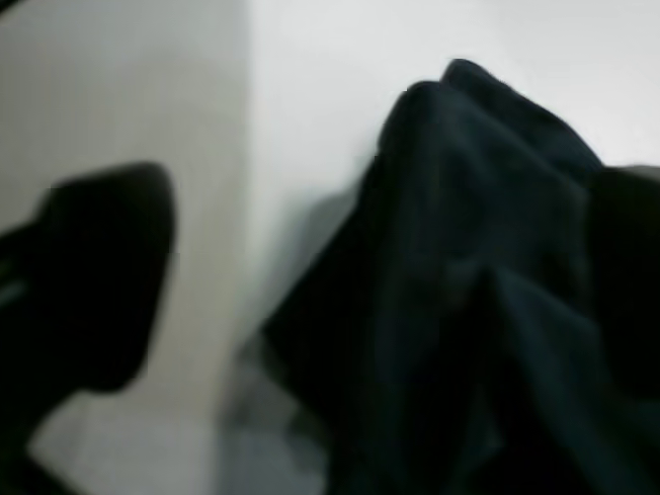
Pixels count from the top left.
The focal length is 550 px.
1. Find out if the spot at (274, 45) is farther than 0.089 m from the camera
yes
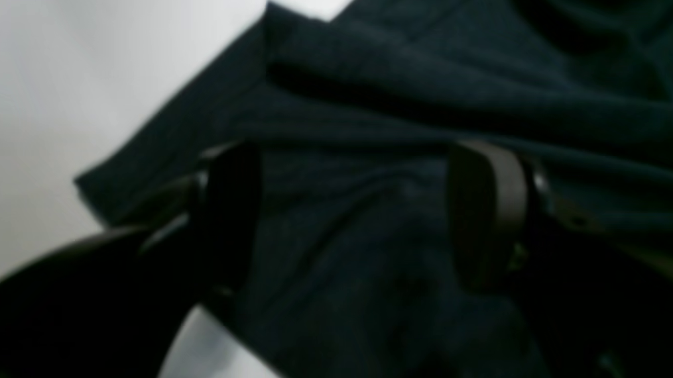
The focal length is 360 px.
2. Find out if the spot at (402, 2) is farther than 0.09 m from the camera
yes
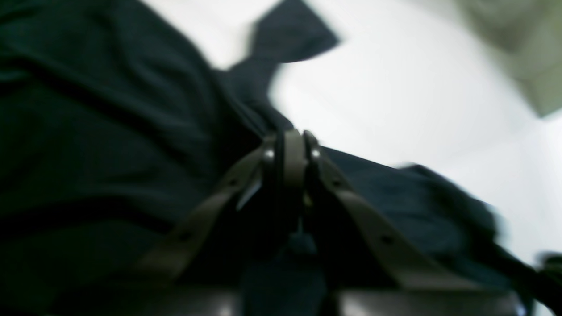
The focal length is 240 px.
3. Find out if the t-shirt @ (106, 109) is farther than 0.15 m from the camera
yes
